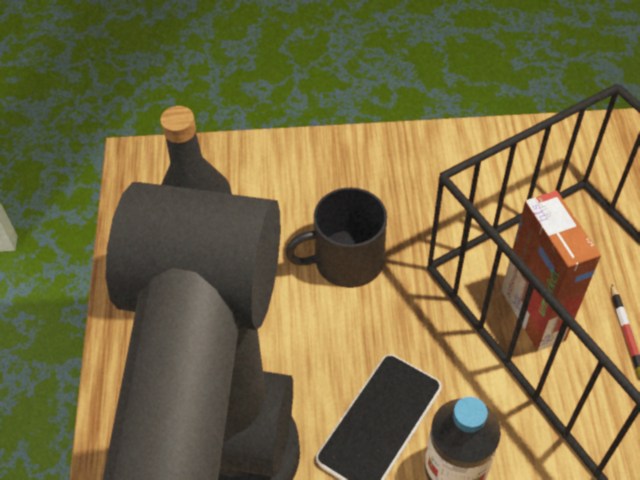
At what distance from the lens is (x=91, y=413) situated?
993mm

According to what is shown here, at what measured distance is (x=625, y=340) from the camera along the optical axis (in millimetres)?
1029

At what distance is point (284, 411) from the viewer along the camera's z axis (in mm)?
868

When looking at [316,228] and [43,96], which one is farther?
[43,96]

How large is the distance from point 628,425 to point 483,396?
0.634 ft

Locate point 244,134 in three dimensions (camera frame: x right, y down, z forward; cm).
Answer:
(-10.1, -14.1, 122.0)

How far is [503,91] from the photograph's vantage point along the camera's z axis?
2417 mm

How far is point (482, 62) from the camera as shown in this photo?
2.481 meters

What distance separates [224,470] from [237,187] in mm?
398

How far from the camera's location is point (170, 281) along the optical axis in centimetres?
62.3

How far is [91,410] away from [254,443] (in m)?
0.250

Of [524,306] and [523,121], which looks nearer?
[524,306]

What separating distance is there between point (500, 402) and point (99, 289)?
0.483 m

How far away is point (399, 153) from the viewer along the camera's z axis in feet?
3.919

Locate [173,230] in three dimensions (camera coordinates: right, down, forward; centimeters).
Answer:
(-10.1, -0.7, 62.9)

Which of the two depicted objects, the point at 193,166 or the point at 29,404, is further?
the point at 29,404

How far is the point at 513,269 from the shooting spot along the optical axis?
1015mm
